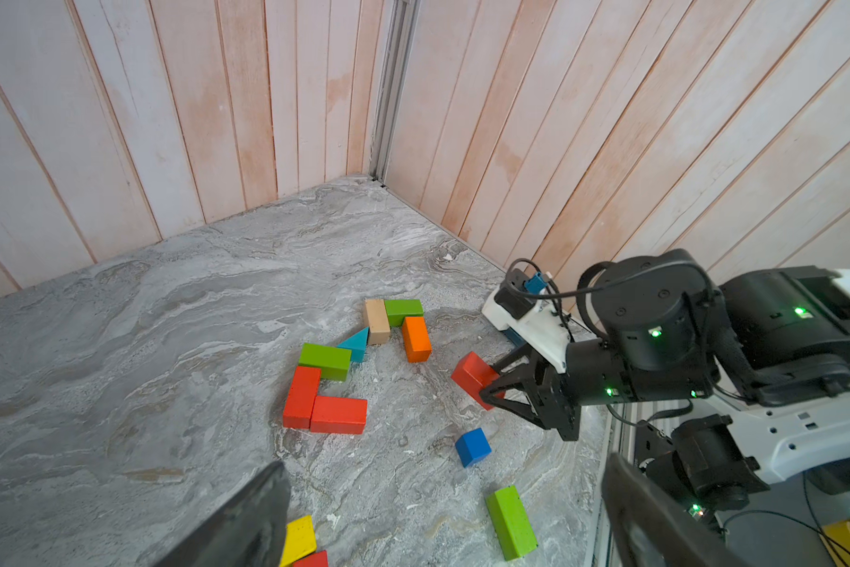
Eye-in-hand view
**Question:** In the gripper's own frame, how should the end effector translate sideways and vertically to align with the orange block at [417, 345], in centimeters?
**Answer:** 4.1 centimetres left, 19.0 centimetres down

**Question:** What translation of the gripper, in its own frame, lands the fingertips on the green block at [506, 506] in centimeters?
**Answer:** 6.9 centimetres right, 28.0 centimetres down, 15.5 centimetres forward

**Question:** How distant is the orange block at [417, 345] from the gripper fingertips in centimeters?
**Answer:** 37.3 centimetres

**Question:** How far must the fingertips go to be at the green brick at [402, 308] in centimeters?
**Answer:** 41.2 centimetres

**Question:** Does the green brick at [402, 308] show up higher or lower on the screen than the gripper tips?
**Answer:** higher

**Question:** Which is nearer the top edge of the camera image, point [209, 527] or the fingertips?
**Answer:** the fingertips

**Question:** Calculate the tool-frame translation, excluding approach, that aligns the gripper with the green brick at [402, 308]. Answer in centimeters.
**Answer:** 6.8 centimetres left, 16.3 centimetres down

